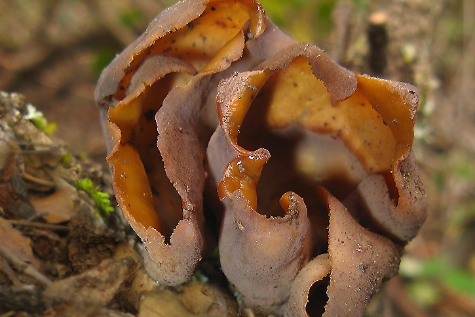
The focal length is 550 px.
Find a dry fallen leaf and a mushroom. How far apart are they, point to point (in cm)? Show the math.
Dry fallen leaf: at (92, 283), depth ≈ 12.0 cm
Mushroom: at (261, 162), depth ≈ 11.9 cm
Gap in the image plane ≈ 4.5 cm
Depth gap = 12.0 − 11.9 = 0.1 cm
Total distance = √(gap in the image plane² + depth gap²) = √(4.5² + 0.1²) = 4.5 cm
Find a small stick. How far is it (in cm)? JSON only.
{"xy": [41, 225], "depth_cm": 14.1}
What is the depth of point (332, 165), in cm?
14.0
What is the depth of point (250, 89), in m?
0.119
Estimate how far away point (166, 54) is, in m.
0.131
